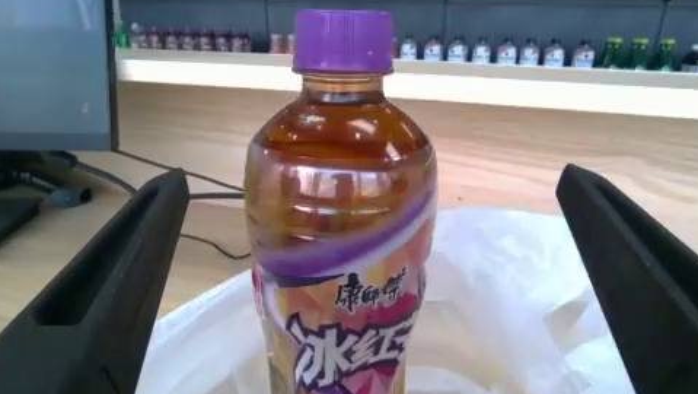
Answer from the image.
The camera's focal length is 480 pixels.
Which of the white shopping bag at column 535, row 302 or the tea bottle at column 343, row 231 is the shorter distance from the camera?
the tea bottle
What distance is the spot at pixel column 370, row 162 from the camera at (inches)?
4.8 inches
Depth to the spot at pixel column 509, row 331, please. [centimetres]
20.2 centimetres
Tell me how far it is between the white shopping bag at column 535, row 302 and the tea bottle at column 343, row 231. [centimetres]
11.9 centimetres
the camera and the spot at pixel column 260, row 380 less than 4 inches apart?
no
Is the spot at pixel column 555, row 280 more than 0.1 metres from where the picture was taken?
yes
